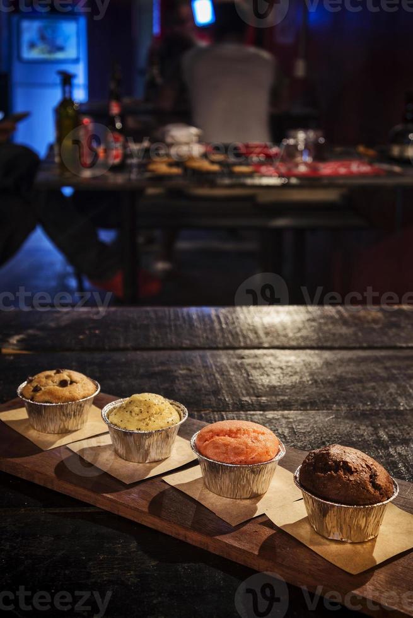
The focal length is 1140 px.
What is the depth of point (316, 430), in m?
1.00
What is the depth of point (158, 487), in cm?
86.7
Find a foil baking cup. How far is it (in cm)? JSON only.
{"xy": [344, 516], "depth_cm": 79.0}
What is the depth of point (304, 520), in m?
0.82
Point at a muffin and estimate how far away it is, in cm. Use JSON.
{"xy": [344, 493], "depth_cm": 80.6}
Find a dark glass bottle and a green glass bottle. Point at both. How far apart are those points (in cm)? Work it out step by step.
Dark glass bottle: at (116, 123), depth ≈ 270.5 cm
Green glass bottle: at (67, 126), depth ≈ 253.6 cm
Gap in the image plane ≈ 10.3 cm
Depth gap = 270.5 - 253.6 = 16.9 cm
Total distance = sqrt(gap in the image plane^2 + depth gap^2) = sqrt(10.3^2 + 16.9^2) = 19.8 cm
